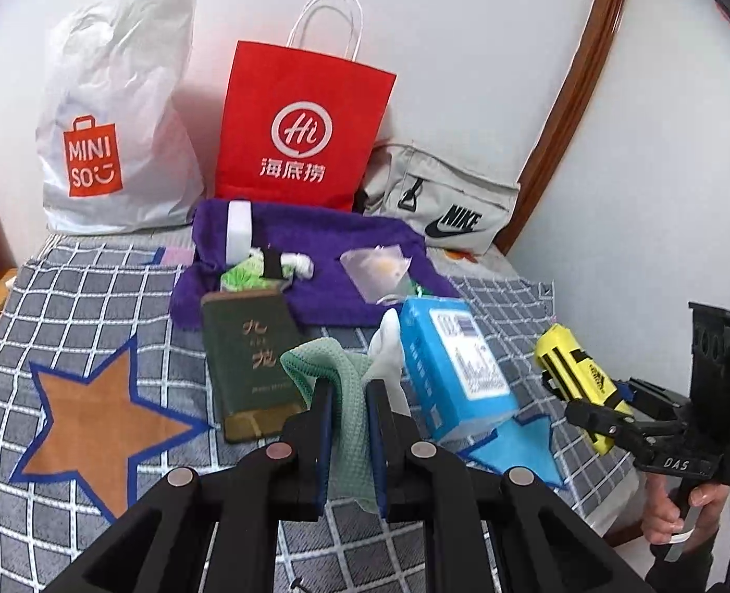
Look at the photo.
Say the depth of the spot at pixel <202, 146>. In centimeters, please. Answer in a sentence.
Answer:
The estimated depth of the spot at pixel <202, 146> from the camera is 45.8 cm.
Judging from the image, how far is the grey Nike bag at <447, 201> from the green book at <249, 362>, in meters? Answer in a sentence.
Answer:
The distance separating the grey Nike bag at <447, 201> and the green book at <249, 362> is roughly 0.456 m.
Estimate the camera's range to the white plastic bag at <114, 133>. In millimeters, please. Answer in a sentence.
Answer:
The distance between the lens and the white plastic bag at <114, 133> is 236 mm.
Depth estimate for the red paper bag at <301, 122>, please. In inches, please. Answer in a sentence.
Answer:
Looking through the camera, the red paper bag at <301, 122> is about 15.6 in away.
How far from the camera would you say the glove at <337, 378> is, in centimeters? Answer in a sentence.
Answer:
In camera coordinates, the glove at <337, 378> has a depth of 12.6 cm.
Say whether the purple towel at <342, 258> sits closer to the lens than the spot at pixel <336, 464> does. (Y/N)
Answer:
N
